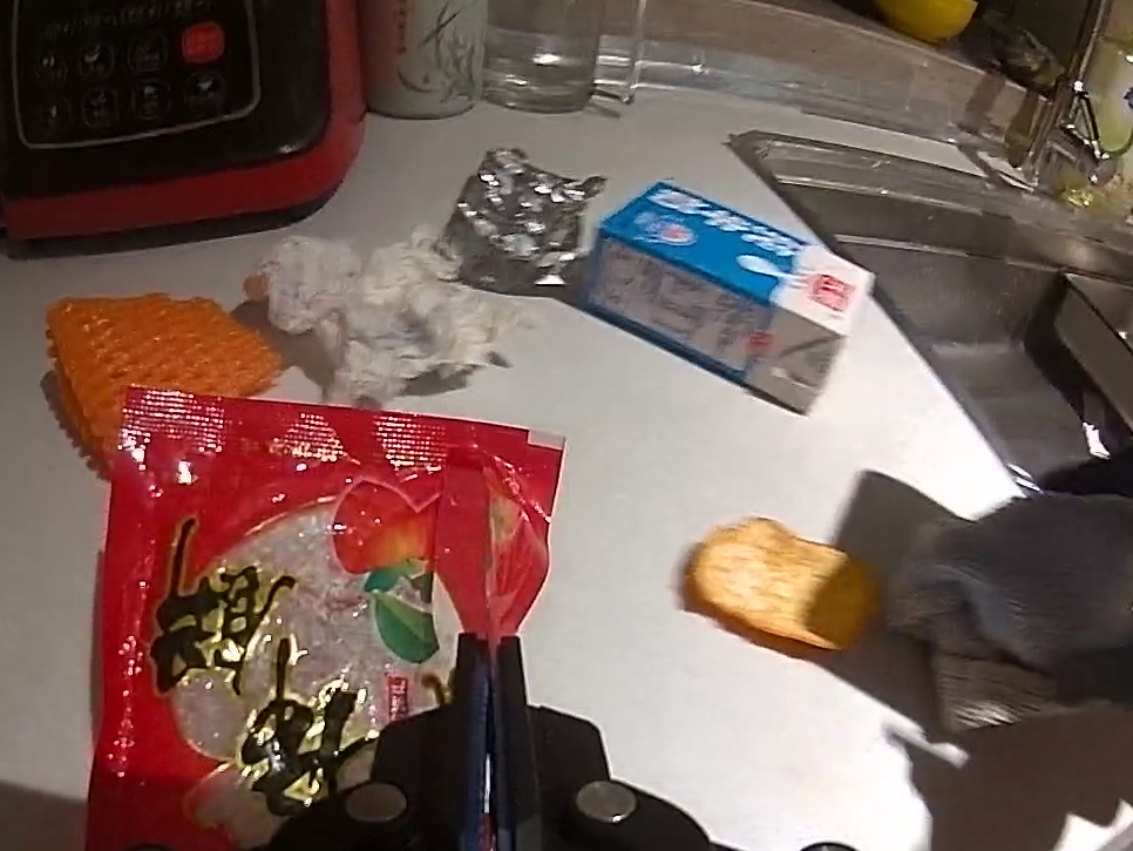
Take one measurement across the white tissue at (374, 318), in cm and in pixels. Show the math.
Real size: about 8.9 cm
Edges: (269, 318), (517, 320)
Size in pixels = sqrt((517 - 269)^2 + (320 - 318)^2) = 248 px
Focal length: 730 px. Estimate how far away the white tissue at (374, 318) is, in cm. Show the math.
Distance from the camera = focal length * real size / size in pixels = 730 * 8.9 / 248 = 26.2 cm
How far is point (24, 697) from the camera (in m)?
0.170
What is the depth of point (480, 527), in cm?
13.9
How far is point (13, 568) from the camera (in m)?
0.196
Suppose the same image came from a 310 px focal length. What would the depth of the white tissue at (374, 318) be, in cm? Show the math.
Distance from the camera = focal length * real size / size in pixels = 310 * 8.9 / 248 = 11.1 cm
